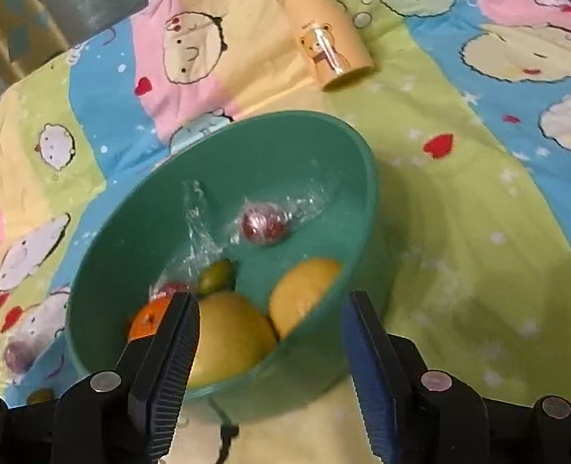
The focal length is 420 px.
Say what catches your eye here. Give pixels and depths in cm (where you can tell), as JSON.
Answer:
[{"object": "wrapped red fruit", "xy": [264, 224], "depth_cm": 29.4}, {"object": "green bowl", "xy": [344, 165]}, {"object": "yellow bear bottle", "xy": [324, 30], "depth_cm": 40.4}, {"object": "small green fruit", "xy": [217, 275], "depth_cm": 29.5}]

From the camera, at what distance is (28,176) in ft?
1.98

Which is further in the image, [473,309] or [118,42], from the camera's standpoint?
[118,42]

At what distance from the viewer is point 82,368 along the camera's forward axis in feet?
0.63

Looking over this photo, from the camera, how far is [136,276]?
0.30m

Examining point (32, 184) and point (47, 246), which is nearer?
point (47, 246)

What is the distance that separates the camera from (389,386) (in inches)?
3.23

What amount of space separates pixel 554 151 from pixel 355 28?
0.26 metres

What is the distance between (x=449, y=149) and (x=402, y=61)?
0.617 feet

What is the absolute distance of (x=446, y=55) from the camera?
1.324ft

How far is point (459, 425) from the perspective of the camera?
6.7 cm

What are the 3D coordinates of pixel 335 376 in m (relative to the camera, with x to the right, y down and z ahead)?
(0.025, 0.071, 0.195)

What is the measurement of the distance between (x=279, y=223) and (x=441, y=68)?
250 mm

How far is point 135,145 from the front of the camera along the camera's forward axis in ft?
1.88

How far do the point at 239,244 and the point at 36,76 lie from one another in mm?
524

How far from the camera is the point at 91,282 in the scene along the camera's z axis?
0.863 ft

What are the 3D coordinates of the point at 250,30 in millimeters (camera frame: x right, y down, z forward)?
(-42, -250, 478)

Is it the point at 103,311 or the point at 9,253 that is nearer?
the point at 103,311
